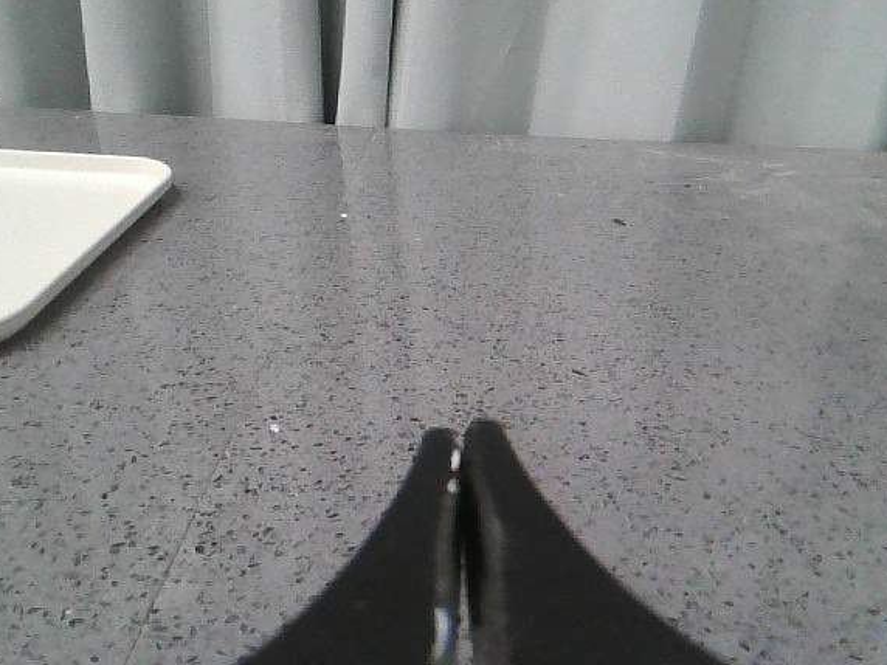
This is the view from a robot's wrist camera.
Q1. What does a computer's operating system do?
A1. It manages the computer's hardware and lets other programs run on it.

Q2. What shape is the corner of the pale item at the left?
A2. Rounded

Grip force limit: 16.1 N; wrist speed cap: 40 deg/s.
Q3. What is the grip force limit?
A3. 16.1 N

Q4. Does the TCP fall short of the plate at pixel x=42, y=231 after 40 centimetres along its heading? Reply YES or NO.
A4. NO

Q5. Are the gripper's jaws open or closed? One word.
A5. closed

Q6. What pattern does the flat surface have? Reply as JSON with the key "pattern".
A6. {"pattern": "speckled"}

